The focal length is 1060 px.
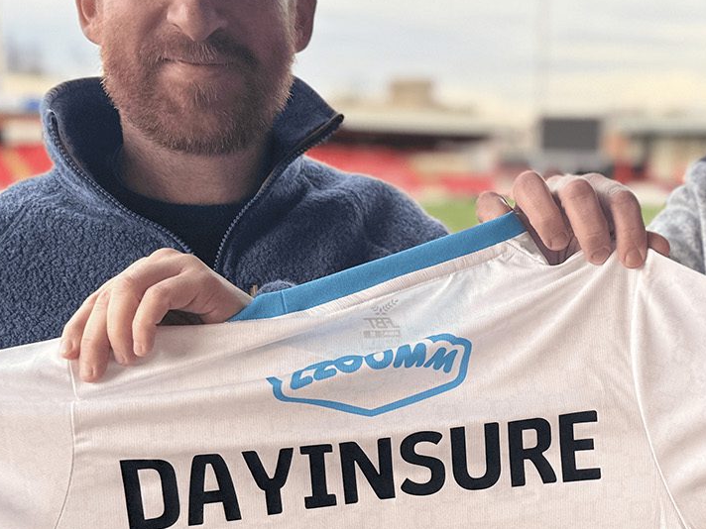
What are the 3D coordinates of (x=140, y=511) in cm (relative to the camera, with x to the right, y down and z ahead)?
(-21, 24, 107)

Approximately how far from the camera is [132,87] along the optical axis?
1.22 meters

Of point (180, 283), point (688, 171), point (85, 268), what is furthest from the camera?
point (688, 171)

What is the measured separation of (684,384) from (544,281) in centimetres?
19

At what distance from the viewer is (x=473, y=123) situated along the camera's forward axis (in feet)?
90.8

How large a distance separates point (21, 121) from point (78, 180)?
784 inches

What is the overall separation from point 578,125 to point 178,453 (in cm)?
1971

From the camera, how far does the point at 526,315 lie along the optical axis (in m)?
1.12

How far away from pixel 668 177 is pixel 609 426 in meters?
0.97

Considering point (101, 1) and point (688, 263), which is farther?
point (688, 263)

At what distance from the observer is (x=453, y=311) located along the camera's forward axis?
3.67 feet

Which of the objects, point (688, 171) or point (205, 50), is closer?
point (205, 50)

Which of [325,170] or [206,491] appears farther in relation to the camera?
[325,170]

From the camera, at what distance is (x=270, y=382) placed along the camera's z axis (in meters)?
1.09

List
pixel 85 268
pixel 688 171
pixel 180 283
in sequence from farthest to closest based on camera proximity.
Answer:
1. pixel 688 171
2. pixel 85 268
3. pixel 180 283

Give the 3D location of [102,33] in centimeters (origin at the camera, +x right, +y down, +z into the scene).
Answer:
(-26, -24, 122)

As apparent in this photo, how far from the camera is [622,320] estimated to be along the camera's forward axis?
3.68ft

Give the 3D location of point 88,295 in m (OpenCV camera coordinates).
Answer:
(-0.28, 0.04, 1.21)

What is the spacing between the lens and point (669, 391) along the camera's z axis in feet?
3.61

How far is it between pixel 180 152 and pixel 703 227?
0.70 metres

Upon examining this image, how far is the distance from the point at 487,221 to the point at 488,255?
4cm

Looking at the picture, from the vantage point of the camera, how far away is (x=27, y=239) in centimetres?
125

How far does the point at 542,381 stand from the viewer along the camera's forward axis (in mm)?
1109
